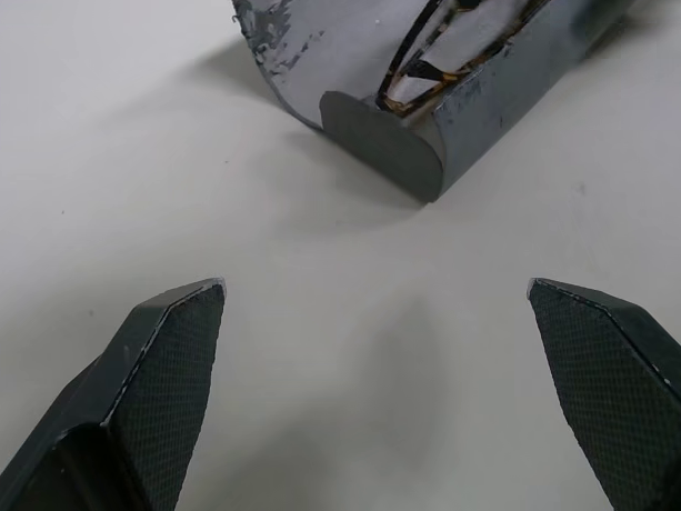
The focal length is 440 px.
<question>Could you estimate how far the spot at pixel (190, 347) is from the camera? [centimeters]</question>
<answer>8.1</answer>
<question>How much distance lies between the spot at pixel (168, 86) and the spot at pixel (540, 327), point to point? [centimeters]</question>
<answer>17.9</answer>
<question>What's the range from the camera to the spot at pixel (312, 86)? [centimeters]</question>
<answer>18.7</answer>
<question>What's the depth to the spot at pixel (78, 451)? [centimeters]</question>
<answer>5.5</answer>
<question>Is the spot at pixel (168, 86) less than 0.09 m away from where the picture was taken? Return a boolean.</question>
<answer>False</answer>
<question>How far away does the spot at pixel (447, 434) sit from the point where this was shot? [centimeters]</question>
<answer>11.8</answer>
